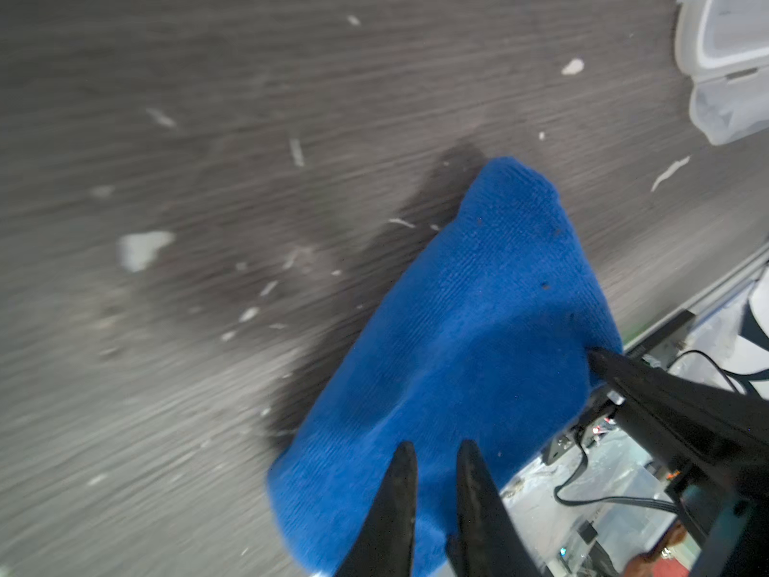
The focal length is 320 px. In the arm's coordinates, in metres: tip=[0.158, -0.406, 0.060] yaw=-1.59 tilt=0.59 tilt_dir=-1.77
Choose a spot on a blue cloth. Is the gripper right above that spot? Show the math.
Blue cloth: at (466, 359)
Where the gripper would land: (397, 410)
Gap right in the picture ≈ 0.029 m
Gap up in the picture ≈ 0.007 m
Picture right, in the arm's axes = (cos(yaw), sin(yaw)) = (cos(-1.59), sin(-1.59)) = (-0.019, -1.000)
Picture up, in the arm's axes = (-sin(yaw), cos(yaw)) = (1.000, -0.019)
Move = gap right × picture right + gap up × picture up = 0.029 × (-0.019, -1.000) + 0.007 × (1.000, -0.019) = (0.006, -0.029) m
Goal = tip + move = (0.158, -0.406) + (0.006, -0.029) = (0.164, -0.435) m
Length of the move = √(0.006² + (-0.029)²) = 0.030 m
Lined up (within 0.02 m)? 0.030 ≥ 0.02, so no
